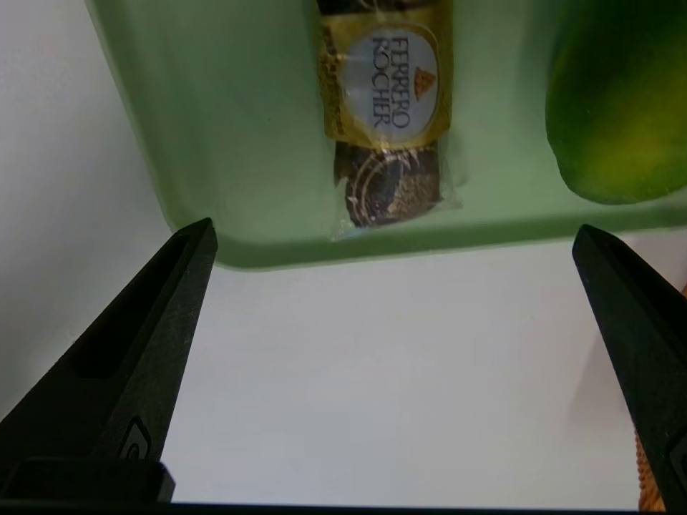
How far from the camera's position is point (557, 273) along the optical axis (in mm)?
246

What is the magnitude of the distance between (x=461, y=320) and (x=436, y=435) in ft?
0.39

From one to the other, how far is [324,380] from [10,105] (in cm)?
20.5

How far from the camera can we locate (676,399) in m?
0.08

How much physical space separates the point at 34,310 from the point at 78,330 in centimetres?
2.2

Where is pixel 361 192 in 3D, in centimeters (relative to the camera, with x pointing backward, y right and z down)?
(-16.7, 0.6, -2.3)

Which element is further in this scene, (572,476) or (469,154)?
(572,476)

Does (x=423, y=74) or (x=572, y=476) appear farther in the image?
(x=572, y=476)

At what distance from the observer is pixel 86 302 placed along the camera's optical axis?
232 millimetres

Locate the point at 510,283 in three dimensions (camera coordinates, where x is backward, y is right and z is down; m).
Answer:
(-0.248, 0.090, 0.014)

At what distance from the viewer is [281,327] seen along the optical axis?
9.98 inches

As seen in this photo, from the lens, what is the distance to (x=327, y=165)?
19.6 centimetres

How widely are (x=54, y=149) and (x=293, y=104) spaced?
0.311 feet

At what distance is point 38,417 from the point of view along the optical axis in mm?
66

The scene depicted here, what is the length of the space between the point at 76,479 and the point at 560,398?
0.33m

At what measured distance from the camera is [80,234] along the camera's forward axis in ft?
0.68

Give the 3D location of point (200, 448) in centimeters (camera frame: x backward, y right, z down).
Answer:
(-31.7, -9.8, 13.1)

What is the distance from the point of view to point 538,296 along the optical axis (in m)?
0.26

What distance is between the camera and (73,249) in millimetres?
212

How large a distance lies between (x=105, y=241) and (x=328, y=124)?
0.396 ft

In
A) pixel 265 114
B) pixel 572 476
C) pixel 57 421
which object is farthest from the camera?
pixel 572 476

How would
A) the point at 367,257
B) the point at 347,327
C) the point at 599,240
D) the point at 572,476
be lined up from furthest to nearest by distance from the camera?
the point at 572,476
the point at 347,327
the point at 367,257
the point at 599,240

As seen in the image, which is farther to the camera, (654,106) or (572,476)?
(572,476)
